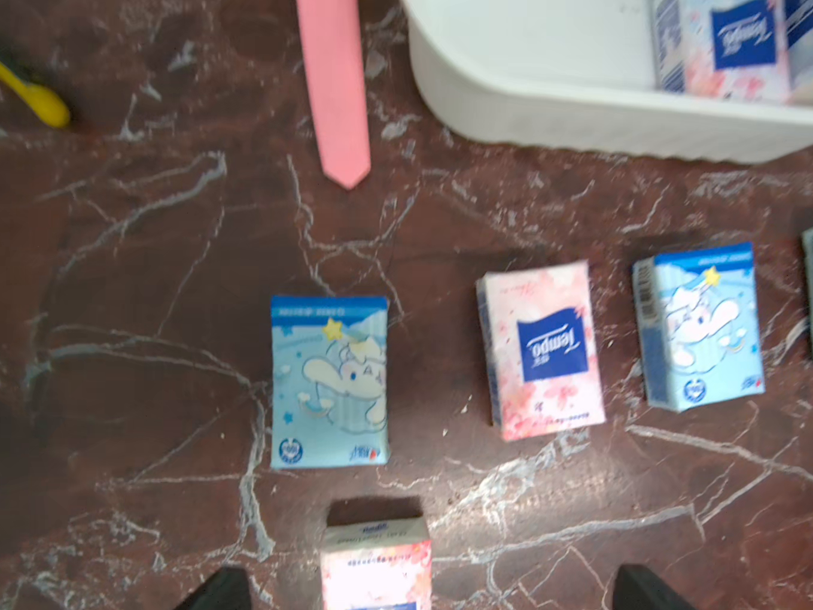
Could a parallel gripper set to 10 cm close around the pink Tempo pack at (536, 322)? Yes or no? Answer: yes
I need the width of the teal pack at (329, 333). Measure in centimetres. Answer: about 5.0 cm
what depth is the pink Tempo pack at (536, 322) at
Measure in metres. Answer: about 0.188 m
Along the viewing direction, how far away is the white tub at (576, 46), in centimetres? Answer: about 21.3 cm
